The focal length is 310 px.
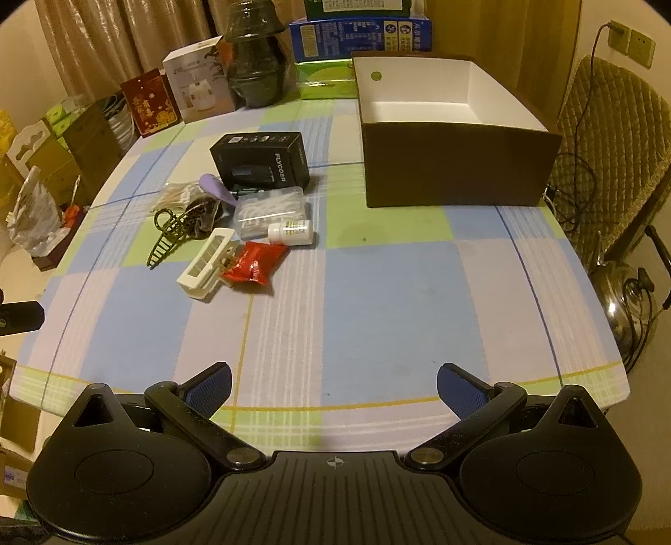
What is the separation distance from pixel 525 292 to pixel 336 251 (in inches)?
8.37

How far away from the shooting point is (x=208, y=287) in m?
0.318

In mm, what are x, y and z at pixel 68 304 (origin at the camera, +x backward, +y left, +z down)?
(-344, 393, 21)

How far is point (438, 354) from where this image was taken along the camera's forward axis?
0.264 m

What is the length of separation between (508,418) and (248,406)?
23.0cm

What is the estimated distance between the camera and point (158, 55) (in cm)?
104.4

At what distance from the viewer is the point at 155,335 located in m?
0.302

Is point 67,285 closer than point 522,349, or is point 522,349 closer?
point 522,349

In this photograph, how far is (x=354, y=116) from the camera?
0.529m

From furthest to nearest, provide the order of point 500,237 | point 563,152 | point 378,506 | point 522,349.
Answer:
point 563,152 > point 500,237 > point 522,349 > point 378,506

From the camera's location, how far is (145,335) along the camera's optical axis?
0.303m

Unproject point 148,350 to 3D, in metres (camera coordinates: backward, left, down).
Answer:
(-0.292, 0.199, 0.065)

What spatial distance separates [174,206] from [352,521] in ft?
1.575

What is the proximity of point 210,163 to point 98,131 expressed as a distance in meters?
1.027

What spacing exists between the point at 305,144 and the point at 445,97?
12.70 inches

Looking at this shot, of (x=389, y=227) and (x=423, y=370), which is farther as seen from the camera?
(x=389, y=227)

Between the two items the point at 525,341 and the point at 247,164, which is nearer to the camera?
the point at 525,341

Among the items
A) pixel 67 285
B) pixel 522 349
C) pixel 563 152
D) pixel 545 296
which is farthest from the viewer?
pixel 563 152

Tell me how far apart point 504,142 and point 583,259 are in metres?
0.634

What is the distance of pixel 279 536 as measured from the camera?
0.120ft

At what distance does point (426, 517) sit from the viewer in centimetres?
4.0

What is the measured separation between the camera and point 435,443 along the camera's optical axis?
61 mm

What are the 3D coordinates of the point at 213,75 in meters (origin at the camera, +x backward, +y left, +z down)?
(-0.523, 0.256, -0.461)
